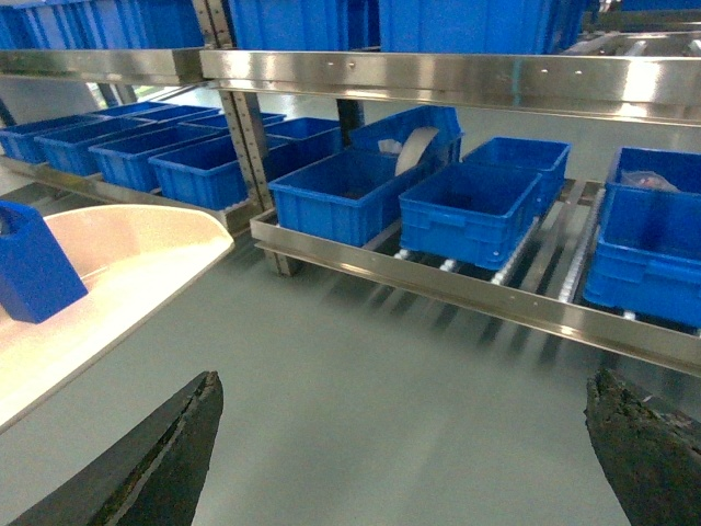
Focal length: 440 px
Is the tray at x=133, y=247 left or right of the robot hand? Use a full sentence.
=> The lateral correction needed for the tray at x=133, y=247 is to the left.
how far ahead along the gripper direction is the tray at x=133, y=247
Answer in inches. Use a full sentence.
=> For the fingertips to be even with the tray at x=133, y=247, the arm must advance 10.7 inches.
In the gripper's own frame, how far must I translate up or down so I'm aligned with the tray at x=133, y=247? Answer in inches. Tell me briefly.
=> Move the gripper 4.2 inches down.
